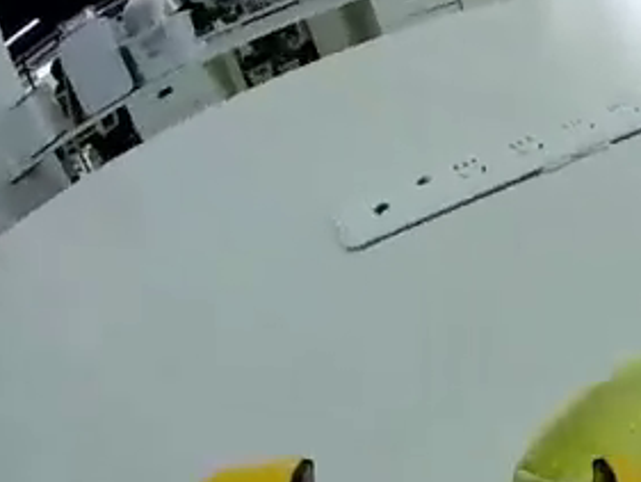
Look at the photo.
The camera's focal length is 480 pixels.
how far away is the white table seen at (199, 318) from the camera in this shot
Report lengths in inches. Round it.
12
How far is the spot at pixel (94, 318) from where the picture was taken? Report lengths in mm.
363
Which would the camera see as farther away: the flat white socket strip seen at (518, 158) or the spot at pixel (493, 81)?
spot at pixel (493, 81)
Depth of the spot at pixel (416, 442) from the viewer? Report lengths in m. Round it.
0.16
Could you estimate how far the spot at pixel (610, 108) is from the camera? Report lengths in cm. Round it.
30
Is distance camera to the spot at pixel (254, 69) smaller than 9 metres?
yep
